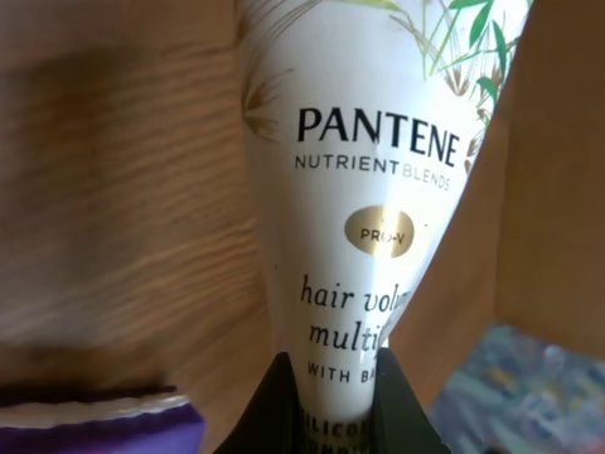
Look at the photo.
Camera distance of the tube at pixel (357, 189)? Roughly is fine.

About 7cm

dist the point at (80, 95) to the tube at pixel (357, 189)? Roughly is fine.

About 20cm

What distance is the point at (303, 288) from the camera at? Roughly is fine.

About 7cm

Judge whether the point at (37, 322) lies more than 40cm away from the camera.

No

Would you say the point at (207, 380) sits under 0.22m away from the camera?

No

